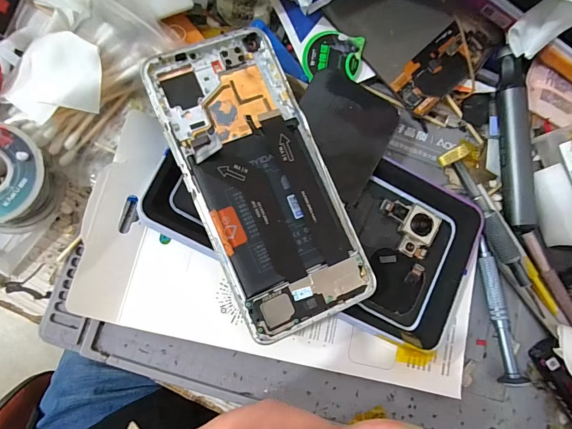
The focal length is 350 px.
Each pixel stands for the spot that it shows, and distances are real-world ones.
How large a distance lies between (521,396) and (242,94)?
0.258 m

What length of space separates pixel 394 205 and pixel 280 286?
0.087 m

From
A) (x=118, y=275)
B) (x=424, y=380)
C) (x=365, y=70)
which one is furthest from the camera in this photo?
(x=365, y=70)

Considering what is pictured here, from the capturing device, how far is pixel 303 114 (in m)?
0.206

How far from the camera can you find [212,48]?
0.671 ft

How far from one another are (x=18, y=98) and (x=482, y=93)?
0.292 m

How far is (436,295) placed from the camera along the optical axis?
21.4 centimetres

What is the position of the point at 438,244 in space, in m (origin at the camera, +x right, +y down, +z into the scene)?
(0.094, 0.020, 0.224)

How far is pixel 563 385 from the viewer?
0.743 feet

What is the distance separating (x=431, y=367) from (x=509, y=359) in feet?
0.173

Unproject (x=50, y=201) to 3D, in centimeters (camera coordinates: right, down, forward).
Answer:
(-13.9, -0.7, 20.1)

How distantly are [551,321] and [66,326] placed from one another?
0.301m

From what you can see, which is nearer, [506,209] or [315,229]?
[315,229]

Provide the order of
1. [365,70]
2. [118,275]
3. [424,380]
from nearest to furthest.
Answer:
[118,275] → [424,380] → [365,70]

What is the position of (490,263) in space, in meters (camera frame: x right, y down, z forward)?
(0.133, 0.033, 0.236)

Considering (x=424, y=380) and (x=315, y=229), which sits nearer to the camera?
(x=315, y=229)

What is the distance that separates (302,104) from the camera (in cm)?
20.9

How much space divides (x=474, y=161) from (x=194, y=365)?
232 millimetres

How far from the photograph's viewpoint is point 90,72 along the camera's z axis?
190 mm

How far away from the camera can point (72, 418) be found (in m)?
0.349

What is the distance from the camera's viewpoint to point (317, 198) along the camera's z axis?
194 millimetres

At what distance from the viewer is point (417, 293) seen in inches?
8.51

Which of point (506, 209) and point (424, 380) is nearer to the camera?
point (424, 380)
